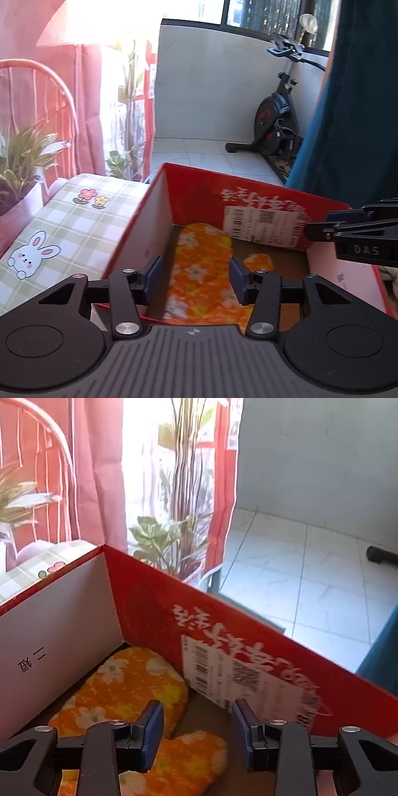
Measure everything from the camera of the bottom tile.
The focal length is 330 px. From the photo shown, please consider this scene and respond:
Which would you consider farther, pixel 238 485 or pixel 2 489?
pixel 238 485

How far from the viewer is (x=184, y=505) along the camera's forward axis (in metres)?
0.824

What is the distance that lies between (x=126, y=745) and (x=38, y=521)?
1.765 feet

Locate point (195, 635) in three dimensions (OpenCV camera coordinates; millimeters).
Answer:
(-3, 33, 288)

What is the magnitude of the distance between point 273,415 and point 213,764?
183.6 centimetres

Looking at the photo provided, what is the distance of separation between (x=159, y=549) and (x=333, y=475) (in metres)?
1.345

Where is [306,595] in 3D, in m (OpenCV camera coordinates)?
(0.443, -0.011, 1.343)

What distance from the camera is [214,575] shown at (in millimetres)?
1111

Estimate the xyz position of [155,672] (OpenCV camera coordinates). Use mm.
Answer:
(-41, 72, 313)

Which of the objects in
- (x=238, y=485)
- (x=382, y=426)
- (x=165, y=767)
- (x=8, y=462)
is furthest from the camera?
(x=238, y=485)

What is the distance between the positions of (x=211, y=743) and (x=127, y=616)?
0.154 metres

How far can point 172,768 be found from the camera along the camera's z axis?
250 mm

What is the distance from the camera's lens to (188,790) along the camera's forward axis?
23.9cm

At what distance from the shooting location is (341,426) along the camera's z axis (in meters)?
1.522

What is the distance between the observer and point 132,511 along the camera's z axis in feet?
2.294

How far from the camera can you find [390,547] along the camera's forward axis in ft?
5.747

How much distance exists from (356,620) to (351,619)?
0.072 feet

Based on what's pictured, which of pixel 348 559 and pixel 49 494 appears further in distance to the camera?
pixel 348 559

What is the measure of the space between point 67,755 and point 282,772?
0.057m

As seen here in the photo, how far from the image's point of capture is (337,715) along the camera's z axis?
227 millimetres

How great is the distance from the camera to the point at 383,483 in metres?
1.590

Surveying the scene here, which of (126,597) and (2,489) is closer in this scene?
(126,597)

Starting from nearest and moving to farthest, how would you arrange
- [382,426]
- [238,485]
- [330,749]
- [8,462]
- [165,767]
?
1. [330,749]
2. [165,767]
3. [8,462]
4. [382,426]
5. [238,485]
